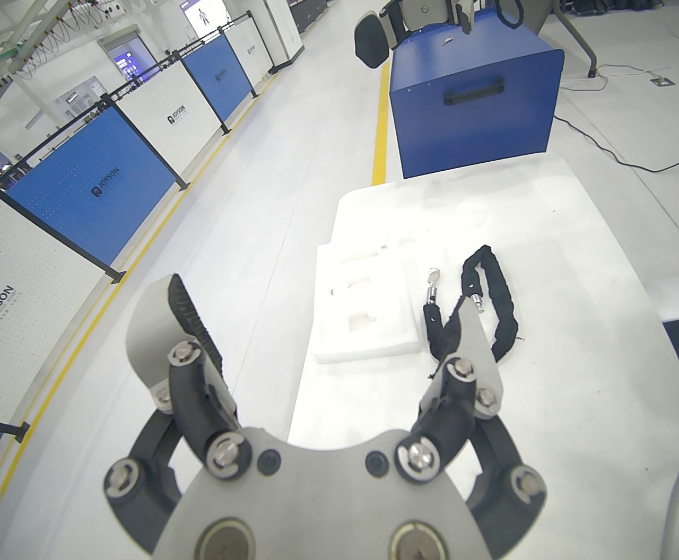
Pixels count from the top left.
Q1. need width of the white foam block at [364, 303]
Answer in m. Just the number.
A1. 0.199

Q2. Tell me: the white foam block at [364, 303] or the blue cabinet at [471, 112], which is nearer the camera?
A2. white foam block

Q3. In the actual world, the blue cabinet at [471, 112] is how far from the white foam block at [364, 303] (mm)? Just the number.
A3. 600

